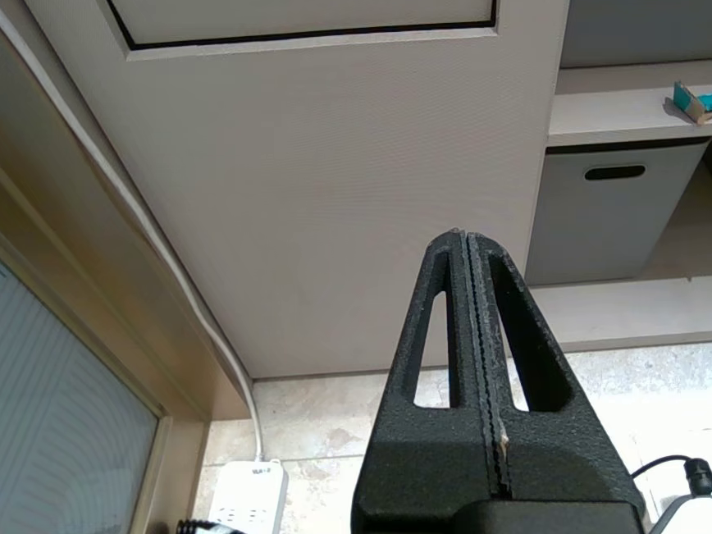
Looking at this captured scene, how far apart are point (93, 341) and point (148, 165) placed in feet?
0.706

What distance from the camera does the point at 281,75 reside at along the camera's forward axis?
45.4cm

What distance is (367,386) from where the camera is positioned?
84.3 centimetres

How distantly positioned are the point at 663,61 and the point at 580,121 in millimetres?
143

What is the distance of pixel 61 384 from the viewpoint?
57.6cm

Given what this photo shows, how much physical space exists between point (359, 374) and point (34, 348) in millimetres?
454

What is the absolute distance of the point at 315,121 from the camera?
489 millimetres

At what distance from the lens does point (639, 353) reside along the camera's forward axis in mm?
801

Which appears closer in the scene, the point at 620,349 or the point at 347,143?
the point at 347,143

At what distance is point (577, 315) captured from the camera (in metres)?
0.820

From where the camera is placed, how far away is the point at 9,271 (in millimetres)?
517

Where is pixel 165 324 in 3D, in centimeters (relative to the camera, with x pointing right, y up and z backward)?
(-22.7, -7.0, -67.4)

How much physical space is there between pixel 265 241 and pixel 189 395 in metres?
0.313

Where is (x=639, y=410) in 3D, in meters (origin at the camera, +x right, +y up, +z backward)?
(0.423, -0.215, -0.745)

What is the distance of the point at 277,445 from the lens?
82.1 centimetres

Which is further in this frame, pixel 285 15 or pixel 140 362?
pixel 140 362

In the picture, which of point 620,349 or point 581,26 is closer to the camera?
point 581,26

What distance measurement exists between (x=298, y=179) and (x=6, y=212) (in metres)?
0.250

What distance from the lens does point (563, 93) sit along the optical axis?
1.783ft

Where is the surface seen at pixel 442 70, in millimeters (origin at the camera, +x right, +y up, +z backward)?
(74, 165, -444)

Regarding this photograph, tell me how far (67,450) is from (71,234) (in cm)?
22.6
